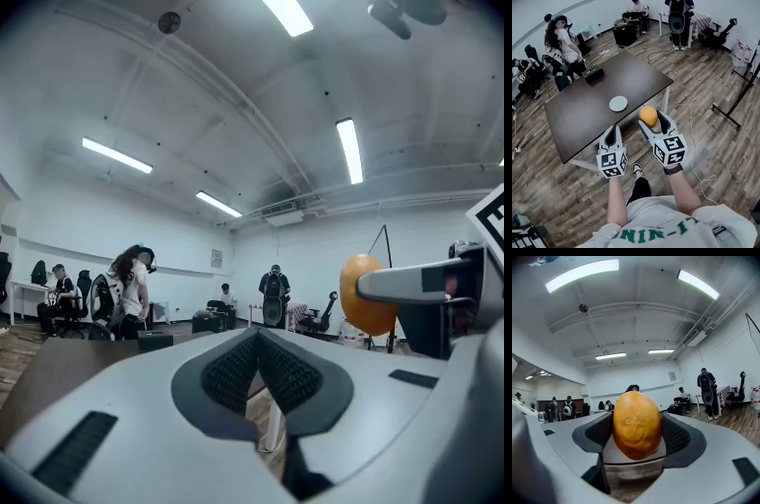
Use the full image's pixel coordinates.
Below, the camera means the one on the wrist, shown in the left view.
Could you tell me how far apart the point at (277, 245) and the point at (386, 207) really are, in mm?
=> Roughly 3054 millimeters.
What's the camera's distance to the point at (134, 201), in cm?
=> Roughly 311.6 centimeters.
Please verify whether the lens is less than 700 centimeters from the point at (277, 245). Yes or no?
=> Yes.
